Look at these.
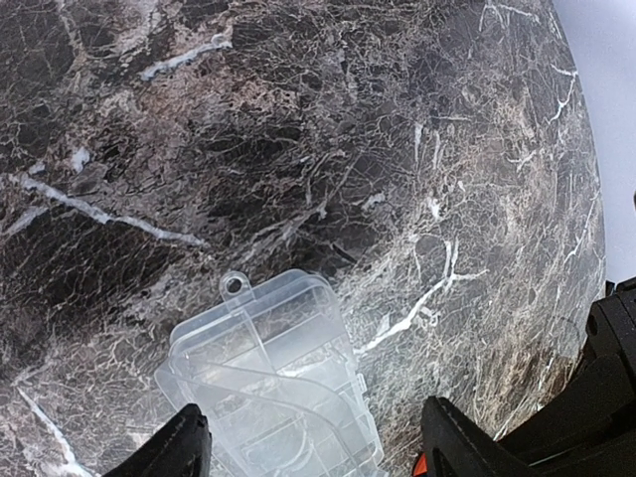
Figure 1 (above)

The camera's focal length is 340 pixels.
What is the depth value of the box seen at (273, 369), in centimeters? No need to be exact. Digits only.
15
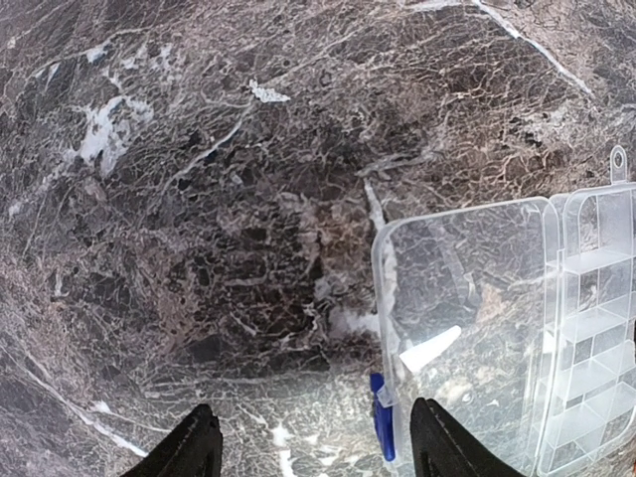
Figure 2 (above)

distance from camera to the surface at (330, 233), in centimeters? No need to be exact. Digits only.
11
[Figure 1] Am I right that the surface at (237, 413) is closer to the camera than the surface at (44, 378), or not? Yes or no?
no
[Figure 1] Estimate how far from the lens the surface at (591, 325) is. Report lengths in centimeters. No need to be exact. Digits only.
9
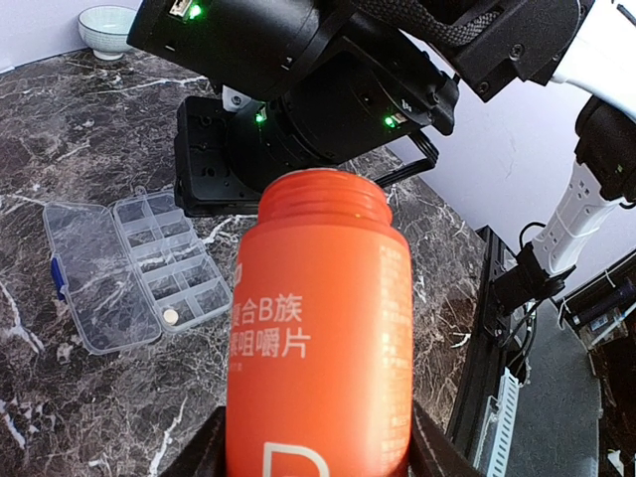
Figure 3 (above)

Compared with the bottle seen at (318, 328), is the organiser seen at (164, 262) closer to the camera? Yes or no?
no
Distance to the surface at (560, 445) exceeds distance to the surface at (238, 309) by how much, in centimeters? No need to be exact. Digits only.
31
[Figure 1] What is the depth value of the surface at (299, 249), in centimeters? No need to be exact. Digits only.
15
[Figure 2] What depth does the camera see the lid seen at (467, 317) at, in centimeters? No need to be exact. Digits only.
11
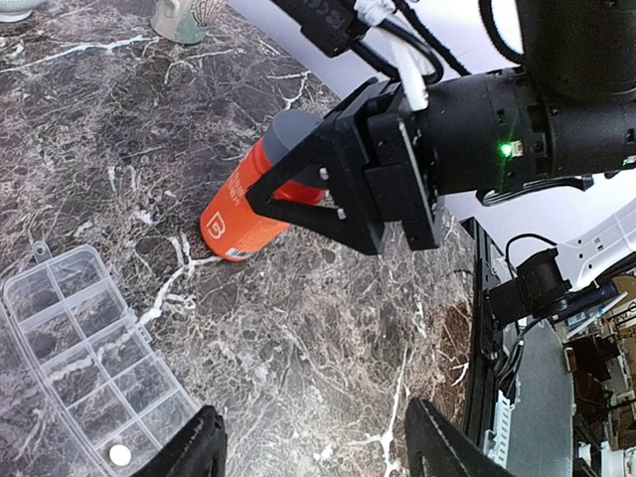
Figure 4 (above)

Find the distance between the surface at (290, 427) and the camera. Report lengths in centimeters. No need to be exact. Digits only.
21
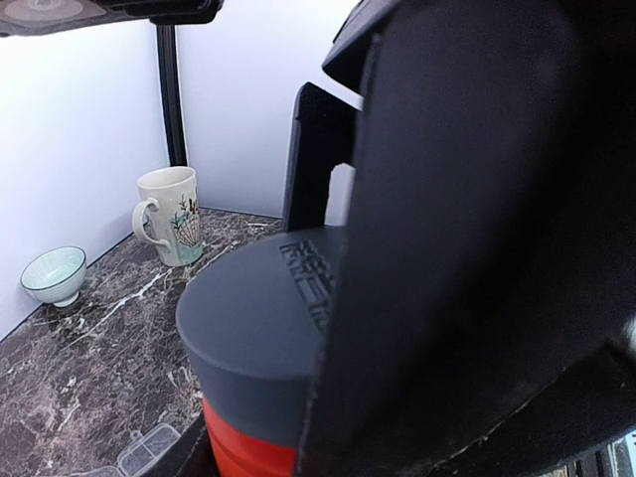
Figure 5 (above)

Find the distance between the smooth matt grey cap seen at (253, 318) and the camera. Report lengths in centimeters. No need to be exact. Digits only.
5
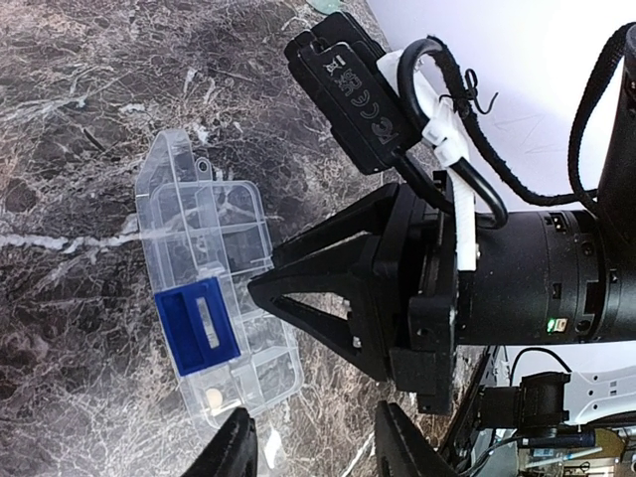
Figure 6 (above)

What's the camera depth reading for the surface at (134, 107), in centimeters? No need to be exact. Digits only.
17
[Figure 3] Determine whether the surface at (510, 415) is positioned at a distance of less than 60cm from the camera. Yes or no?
yes
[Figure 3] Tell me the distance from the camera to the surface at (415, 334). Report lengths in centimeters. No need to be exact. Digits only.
38
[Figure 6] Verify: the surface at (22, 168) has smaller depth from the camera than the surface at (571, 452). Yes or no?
yes
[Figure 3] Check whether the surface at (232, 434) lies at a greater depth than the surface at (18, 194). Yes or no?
no
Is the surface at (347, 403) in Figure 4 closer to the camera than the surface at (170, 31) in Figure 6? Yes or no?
no
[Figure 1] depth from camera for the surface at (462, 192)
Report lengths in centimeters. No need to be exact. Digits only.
21
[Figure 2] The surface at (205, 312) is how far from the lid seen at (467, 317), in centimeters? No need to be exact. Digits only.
9
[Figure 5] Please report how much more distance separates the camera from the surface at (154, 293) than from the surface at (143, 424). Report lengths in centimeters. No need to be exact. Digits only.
18
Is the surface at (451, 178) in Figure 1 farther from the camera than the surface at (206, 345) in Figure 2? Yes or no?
yes
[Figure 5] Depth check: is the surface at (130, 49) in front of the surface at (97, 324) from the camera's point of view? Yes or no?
no
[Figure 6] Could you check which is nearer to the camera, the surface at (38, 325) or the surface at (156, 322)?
surface at (38, 325)
